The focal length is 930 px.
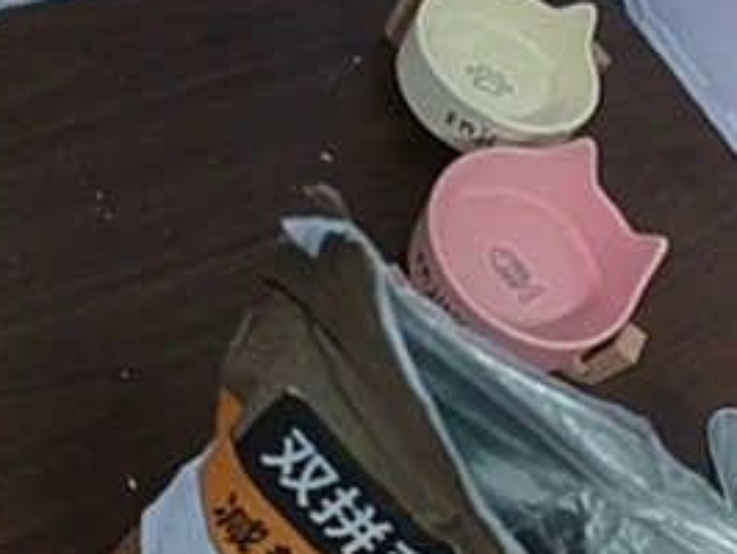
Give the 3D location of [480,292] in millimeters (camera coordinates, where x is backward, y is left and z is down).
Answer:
(-501, -61, 8)

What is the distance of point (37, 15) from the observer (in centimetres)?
53.0

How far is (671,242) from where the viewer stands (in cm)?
60.8

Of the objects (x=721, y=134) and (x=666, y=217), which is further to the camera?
(x=721, y=134)

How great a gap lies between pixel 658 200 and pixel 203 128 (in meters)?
0.314

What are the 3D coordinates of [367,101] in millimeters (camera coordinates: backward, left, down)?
(-581, 2, -110)

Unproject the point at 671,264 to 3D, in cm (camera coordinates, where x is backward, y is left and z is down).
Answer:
(-59.6, -20.1, -0.8)

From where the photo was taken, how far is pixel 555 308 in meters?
0.514

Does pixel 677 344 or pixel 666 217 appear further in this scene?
pixel 666 217

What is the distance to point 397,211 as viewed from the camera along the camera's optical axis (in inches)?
21.46

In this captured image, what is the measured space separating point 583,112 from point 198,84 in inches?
9.41

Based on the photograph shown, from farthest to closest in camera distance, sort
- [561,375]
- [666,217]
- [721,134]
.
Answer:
1. [721,134]
2. [666,217]
3. [561,375]

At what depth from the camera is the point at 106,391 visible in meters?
0.433

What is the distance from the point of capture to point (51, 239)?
1.517 feet

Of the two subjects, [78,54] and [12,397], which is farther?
[78,54]

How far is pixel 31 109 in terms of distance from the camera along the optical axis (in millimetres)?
496

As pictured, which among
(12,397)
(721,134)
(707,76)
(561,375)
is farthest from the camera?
(707,76)

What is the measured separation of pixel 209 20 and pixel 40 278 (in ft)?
0.693

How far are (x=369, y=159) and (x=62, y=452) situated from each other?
25.4 centimetres

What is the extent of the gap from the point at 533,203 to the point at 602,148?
127mm

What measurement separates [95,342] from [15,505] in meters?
0.090

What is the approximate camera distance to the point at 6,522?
15.22 inches

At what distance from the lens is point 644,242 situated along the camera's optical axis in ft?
1.657
